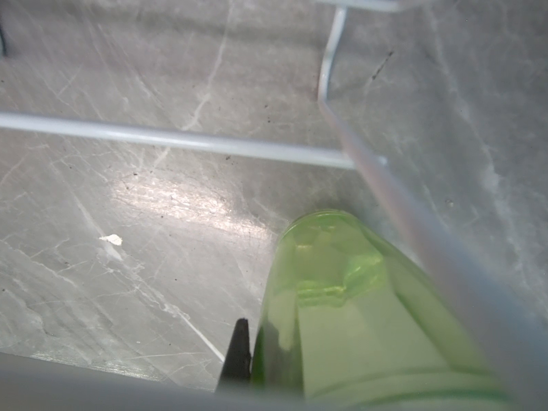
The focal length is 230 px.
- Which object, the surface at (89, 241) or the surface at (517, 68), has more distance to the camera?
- the surface at (89, 241)
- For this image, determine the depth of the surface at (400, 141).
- 11.9 centimeters
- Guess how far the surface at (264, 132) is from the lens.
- 11.6 centimeters
